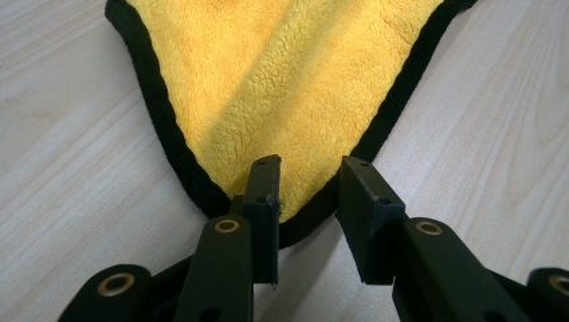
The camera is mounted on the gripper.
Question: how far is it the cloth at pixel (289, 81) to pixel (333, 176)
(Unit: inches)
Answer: 1.9 in

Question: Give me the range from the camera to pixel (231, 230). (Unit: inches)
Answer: 2.6 in

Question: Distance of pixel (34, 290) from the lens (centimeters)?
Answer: 9.6 cm

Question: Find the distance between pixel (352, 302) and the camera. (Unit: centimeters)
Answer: 10.5 cm

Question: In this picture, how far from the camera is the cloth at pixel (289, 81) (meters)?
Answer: 0.132 m

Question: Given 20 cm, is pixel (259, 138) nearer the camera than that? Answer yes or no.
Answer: Yes

